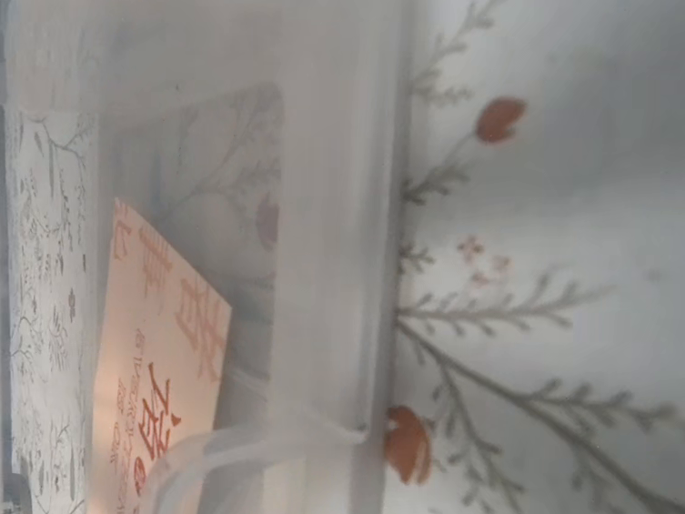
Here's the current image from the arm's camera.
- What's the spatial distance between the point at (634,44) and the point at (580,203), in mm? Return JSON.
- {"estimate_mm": 16}
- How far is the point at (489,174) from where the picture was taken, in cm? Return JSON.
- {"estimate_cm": 9.2}
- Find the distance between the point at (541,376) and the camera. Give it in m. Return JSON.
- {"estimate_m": 0.086}
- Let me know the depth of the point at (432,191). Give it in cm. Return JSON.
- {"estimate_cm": 10.0}
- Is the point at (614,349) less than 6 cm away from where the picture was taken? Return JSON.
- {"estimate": false}
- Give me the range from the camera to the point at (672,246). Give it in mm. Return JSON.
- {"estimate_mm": 76}
